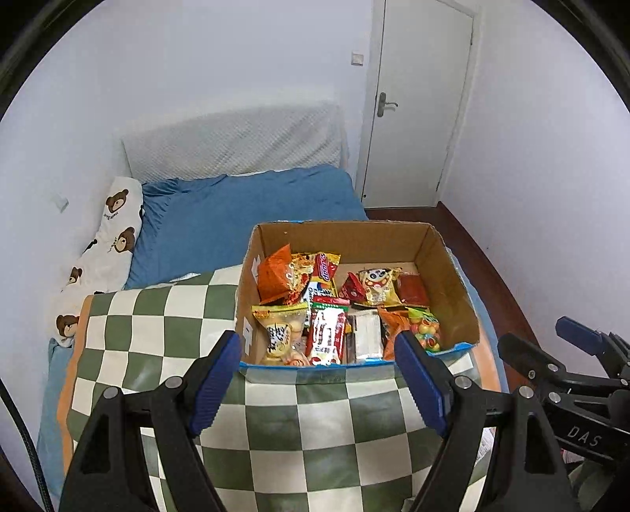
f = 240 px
What's the range from the camera to pixel [131, 258]?
a: 0.422 meters
b: 0.890 meters

b: 0.890 meters

What's the range from the camera to pixel [373, 112]?
a: 1.349 meters
b: 0.528 meters
c: 0.844 meters

a: 1.349 meters

What's the range from the camera to pixel [224, 138]?
a: 1.262 meters
b: 2.045 meters

a: 1.262 meters

